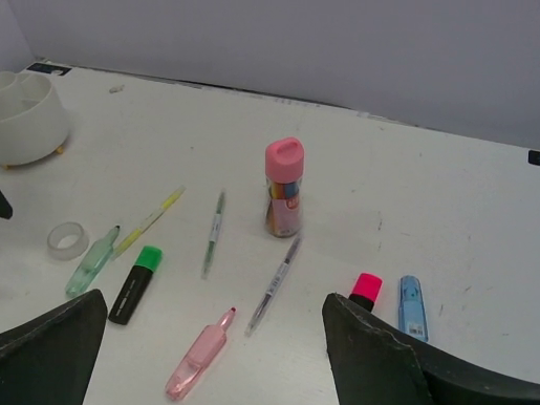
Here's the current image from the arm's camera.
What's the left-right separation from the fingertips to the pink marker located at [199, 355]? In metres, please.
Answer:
Left by 0.026 m.
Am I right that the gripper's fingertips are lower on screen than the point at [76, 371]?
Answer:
No.
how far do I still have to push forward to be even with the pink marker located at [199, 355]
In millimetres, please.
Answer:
106 mm.
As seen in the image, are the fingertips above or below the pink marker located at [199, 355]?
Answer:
Above.
